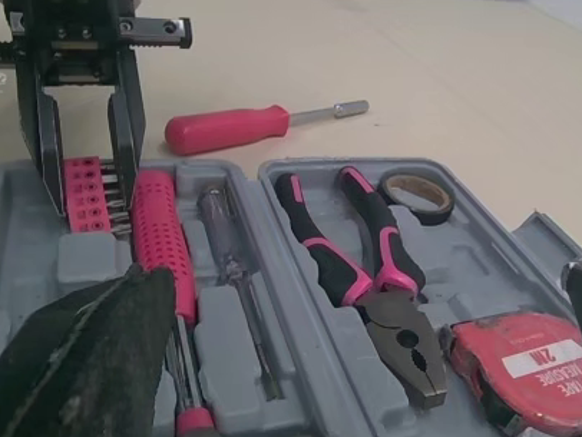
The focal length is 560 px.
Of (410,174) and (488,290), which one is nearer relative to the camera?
(488,290)

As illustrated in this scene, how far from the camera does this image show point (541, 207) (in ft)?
1.167

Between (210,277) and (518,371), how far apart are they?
0.129 metres

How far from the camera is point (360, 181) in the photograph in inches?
12.09

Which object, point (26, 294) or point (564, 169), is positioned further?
point (564, 169)

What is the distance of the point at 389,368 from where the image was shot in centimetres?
21.3

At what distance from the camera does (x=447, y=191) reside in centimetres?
32.3

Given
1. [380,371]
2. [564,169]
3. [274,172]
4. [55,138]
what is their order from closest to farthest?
[380,371] < [55,138] < [274,172] < [564,169]

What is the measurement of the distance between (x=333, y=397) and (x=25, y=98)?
0.584ft

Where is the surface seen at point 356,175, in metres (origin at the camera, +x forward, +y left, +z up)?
(0.312, -0.036, 0.024)

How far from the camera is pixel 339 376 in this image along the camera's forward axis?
0.202 m

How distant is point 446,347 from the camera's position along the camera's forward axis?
0.750ft

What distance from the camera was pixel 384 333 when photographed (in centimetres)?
22.4

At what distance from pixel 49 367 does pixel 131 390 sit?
0.057ft

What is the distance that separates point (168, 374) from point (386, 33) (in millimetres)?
523

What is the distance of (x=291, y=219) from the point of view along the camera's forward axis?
11.08 inches

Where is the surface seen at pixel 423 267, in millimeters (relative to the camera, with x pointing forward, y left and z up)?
(265, -63, -23)

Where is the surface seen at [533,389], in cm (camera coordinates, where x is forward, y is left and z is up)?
(20.1, -9.0, -6.3)

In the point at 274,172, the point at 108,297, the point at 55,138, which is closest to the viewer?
the point at 108,297

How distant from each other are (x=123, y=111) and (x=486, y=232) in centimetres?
18.9

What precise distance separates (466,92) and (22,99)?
38.7 cm

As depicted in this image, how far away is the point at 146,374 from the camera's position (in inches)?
3.33

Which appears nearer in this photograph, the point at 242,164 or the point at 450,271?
the point at 450,271
